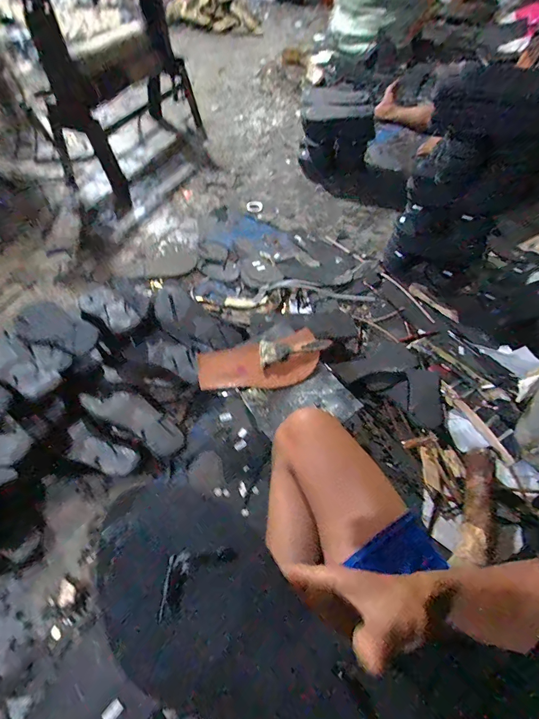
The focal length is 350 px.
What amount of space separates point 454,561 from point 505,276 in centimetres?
84.7

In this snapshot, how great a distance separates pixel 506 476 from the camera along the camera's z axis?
0.67m

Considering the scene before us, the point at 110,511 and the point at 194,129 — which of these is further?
the point at 194,129

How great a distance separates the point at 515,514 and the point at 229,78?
2.19 m

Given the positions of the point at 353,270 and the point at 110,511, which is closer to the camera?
the point at 110,511

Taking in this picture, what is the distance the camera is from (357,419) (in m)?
0.74

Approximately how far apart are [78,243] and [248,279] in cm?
56.7

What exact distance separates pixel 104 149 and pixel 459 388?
1.35m

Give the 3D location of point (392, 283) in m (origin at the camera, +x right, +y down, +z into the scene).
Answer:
(0.358, -0.220, 1.019)

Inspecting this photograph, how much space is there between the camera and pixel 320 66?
216.2cm

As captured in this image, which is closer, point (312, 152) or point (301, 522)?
point (301, 522)

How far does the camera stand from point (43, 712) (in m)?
0.50

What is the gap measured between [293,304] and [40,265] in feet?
2.52

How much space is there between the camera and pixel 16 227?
114.1 cm

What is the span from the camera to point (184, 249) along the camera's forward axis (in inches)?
42.60

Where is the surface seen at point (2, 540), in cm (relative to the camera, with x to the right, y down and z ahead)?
(-44.7, 30.2, 58.8)

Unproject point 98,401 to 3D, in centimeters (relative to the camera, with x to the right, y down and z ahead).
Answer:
(-35.8, 8.9, 73.4)

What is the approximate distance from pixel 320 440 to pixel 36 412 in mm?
542

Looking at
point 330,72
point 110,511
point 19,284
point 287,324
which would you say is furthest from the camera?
point 330,72

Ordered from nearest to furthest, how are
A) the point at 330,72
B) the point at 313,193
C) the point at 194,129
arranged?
the point at 313,193, the point at 194,129, the point at 330,72

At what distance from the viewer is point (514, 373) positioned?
0.81 m

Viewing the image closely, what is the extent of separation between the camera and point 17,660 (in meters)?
0.53

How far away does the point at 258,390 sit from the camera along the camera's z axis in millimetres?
684
